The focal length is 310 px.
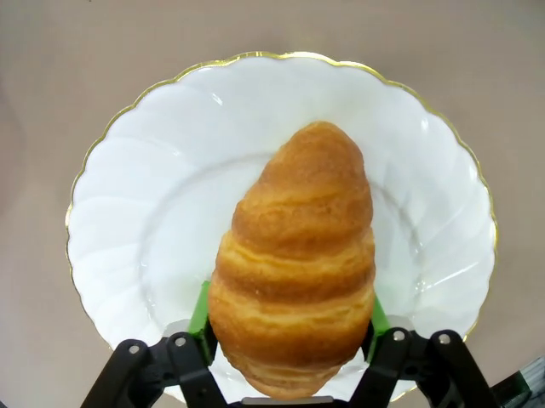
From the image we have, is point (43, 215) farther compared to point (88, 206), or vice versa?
point (43, 215)

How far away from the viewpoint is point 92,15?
10.4cm

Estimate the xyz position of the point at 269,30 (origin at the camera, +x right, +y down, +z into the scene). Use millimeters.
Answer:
(-1, -70, 106)

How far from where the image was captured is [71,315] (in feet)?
0.572

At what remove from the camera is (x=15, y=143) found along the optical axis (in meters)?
0.129

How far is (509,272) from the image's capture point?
0.463ft

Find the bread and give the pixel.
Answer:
[299,246]

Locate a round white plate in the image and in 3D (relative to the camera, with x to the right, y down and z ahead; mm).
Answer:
(146, 195), at (-54, -6, 123)

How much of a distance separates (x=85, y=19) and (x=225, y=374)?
0.680ft

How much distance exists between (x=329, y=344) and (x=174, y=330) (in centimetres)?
5.8

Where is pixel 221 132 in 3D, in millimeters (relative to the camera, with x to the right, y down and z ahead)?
(-19, -29, 111)

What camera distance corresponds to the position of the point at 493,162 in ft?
0.390

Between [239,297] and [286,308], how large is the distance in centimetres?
1.6

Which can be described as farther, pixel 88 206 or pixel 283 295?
pixel 88 206

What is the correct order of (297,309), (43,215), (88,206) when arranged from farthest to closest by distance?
1. (43,215)
2. (88,206)
3. (297,309)

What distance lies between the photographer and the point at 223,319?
10.2 cm

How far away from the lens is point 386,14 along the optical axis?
0.328 ft

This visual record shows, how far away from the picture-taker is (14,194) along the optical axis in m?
0.141

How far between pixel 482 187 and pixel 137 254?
0.159 metres
